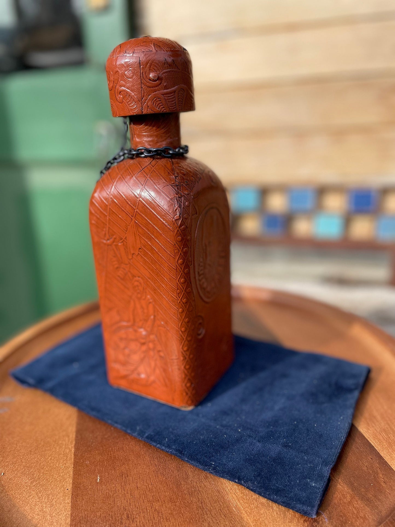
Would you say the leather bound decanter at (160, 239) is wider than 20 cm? No
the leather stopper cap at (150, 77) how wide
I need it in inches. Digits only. 2.3
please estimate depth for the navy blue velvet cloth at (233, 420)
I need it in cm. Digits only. 36.7
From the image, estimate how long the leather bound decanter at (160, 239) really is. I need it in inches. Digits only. 10.6
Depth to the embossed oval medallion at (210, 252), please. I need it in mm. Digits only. 387
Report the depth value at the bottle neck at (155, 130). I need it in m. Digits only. 0.366
